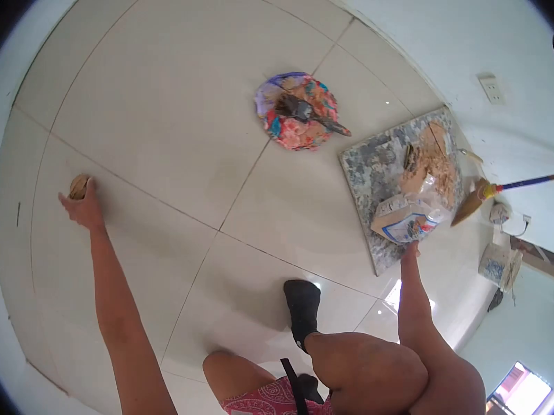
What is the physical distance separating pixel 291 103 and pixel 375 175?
0.306m

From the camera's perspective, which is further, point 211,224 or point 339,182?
point 339,182

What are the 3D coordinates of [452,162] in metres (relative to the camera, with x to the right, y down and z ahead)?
(0.699, -0.188, 0.626)

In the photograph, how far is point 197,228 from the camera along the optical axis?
468 mm

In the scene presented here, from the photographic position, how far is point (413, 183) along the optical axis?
1.927 ft

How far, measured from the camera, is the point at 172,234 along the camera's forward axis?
0.457m

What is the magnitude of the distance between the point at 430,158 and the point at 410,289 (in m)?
0.440

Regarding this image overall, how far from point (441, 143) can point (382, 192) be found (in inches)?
13.81

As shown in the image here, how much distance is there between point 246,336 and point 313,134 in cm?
60.4

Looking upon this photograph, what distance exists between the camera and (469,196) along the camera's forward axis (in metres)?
0.688

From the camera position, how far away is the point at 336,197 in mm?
534

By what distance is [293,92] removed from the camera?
1.469 ft

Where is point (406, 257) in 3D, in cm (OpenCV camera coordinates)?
(37.8, 14.4, 52.9)

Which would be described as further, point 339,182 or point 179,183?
point 339,182

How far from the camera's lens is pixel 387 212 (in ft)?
1.669

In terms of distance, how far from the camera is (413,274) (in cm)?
43.7

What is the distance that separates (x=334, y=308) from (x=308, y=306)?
3.74 inches

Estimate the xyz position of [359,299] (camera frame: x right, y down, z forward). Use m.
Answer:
(0.273, 0.304, 0.622)

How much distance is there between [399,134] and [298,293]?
21.71 inches

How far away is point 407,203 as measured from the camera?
0.461m

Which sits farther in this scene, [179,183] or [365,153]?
[365,153]
